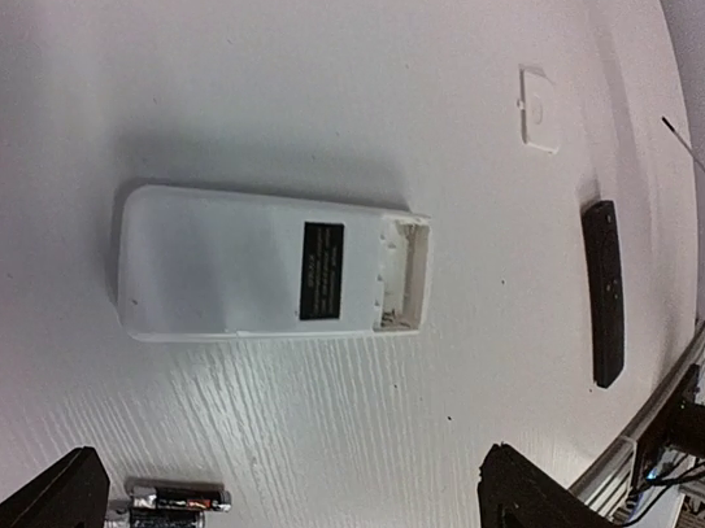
<question>Is the batteries to be moved right or left in the image to line up with the gripper, which stays still?</question>
<answer>Right</answer>
<question>so is the remote control within 100 mm of the fingertips in a straight line or what?</question>
<answer>Yes</answer>
<question>Hey, in this wrist-cam shot, is the batteries down or up from the remote control?</question>
<answer>Down</answer>
